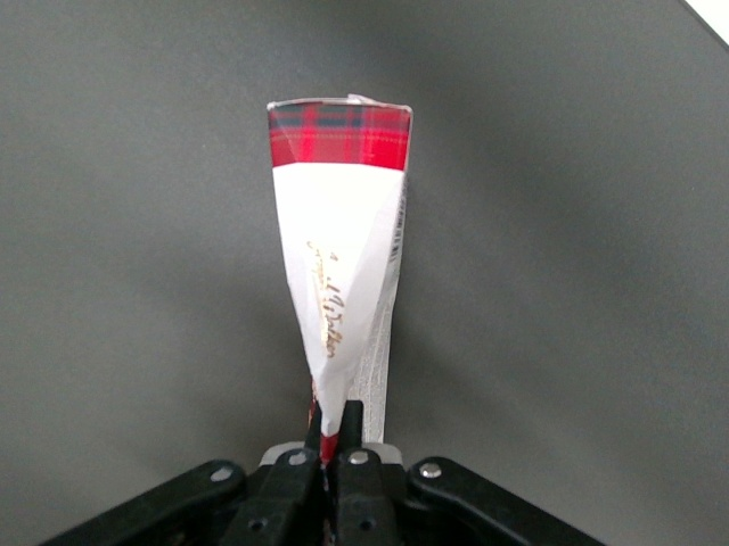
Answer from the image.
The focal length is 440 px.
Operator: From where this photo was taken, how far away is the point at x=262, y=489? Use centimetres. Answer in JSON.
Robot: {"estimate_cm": 10.1}
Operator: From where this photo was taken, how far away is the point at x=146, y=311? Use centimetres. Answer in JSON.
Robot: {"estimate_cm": 23.1}
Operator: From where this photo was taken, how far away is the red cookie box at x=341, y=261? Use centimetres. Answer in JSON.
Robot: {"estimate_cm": 12.5}
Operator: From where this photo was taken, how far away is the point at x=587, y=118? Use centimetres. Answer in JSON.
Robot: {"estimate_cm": 22.9}
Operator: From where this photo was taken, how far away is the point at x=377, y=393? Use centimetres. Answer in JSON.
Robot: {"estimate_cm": 23.1}
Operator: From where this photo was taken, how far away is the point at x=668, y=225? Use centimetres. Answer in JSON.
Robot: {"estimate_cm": 23.5}
